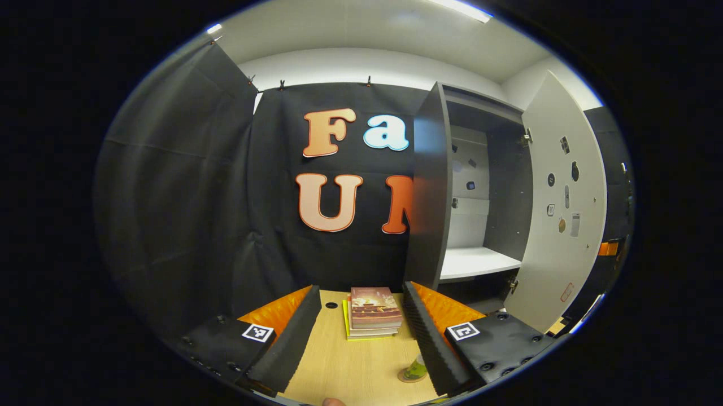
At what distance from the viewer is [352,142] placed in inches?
34.05

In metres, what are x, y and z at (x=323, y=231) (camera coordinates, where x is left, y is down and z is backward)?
(0.184, 0.147, -0.888)

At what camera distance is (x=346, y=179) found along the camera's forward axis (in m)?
0.86

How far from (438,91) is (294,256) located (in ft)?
3.51

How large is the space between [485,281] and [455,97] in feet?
2.76

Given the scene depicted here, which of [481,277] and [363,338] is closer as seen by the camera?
[363,338]

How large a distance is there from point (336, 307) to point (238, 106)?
122.1 centimetres

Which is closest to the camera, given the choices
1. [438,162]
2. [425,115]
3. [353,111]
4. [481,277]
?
[438,162]

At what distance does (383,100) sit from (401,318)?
3.945 ft

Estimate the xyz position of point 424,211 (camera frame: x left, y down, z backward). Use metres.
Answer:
(-0.213, 0.020, -0.572)

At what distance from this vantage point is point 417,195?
0.66 m

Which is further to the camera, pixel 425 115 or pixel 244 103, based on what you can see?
pixel 244 103

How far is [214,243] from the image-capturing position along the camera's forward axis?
0.53m

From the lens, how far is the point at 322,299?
0.77 m

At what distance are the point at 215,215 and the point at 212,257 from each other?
0.640 ft

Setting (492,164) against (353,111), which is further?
(353,111)

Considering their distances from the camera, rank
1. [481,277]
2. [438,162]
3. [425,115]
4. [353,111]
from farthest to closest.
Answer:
[353,111] → [481,277] → [425,115] → [438,162]

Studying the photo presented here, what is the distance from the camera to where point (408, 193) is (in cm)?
84.2

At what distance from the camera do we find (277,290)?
2.863 ft

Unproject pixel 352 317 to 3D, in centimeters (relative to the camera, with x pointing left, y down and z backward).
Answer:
(2.7, 42.2, -49.1)

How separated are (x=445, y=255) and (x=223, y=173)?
97.2 centimetres

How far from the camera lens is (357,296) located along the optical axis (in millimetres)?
636

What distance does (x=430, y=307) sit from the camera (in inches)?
3.86
